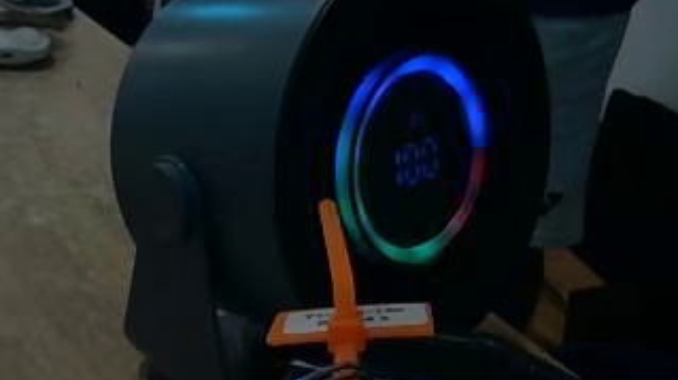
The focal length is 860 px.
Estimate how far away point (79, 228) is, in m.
0.46
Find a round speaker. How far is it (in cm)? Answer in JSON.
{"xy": [368, 81], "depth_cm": 27.0}
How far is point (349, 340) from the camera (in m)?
0.12
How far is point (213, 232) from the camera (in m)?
0.28
